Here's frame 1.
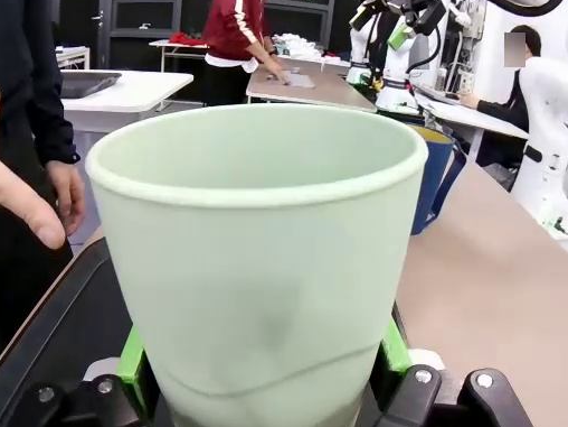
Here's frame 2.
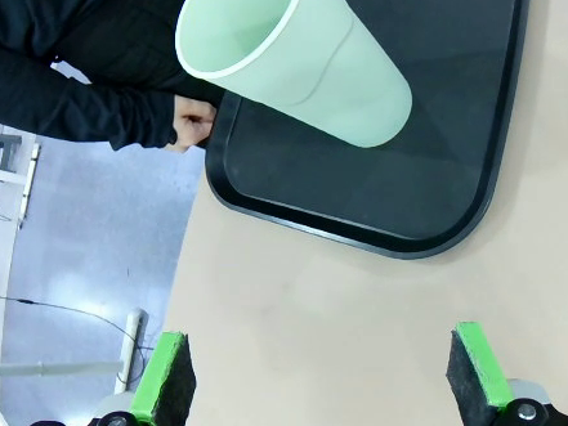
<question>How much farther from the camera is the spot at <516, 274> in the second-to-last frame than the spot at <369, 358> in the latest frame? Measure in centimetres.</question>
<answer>8.4 cm</answer>
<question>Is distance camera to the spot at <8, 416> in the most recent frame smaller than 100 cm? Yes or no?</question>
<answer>no</answer>
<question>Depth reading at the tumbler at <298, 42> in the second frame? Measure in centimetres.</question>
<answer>21.3 cm</answer>
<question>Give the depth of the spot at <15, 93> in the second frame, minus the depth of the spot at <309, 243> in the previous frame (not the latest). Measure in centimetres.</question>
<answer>38.5 cm</answer>
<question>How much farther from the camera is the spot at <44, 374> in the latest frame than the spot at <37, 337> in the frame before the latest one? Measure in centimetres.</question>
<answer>124.6 cm</answer>
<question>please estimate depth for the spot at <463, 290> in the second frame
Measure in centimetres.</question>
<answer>28.2 cm</answer>
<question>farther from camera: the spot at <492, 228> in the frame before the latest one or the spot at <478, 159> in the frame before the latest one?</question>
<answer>the spot at <478, 159> in the frame before the latest one</answer>
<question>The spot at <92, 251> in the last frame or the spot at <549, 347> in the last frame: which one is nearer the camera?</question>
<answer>the spot at <549, 347> in the last frame</answer>
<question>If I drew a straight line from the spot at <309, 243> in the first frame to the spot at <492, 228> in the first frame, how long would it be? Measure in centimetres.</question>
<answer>51.3 cm</answer>
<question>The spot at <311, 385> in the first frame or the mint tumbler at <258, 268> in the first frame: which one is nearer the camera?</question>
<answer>the mint tumbler at <258, 268> in the first frame</answer>
